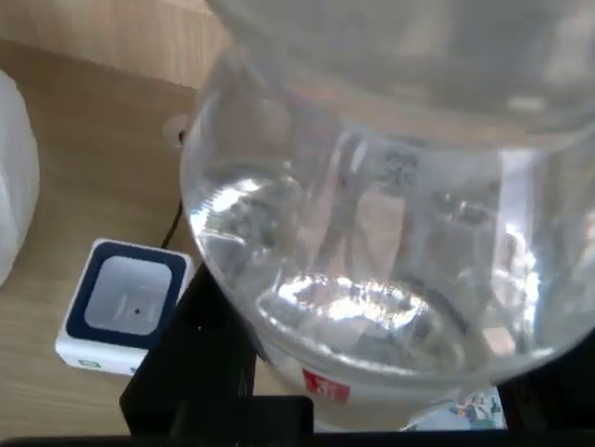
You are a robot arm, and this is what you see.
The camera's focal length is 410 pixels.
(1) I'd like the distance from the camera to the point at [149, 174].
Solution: about 54.6cm
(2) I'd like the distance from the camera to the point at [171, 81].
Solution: about 61.3cm
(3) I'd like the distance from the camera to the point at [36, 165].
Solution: about 45.8cm
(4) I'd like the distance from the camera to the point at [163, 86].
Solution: about 62.0cm
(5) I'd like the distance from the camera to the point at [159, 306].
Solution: about 39.6cm
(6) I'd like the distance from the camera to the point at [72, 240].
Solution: about 48.4cm
